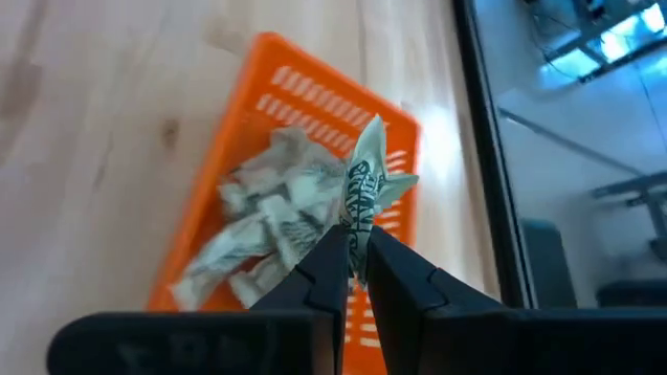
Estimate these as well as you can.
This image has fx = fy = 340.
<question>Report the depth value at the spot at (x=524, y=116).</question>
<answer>2292 mm</answer>
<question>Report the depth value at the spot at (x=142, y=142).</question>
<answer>180 mm</answer>
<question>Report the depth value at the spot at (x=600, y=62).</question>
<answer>2951 mm</answer>
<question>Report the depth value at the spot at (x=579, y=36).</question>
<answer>2804 mm</answer>
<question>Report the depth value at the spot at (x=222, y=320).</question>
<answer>35 mm</answer>
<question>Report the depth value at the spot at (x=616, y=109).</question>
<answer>3243 mm</answer>
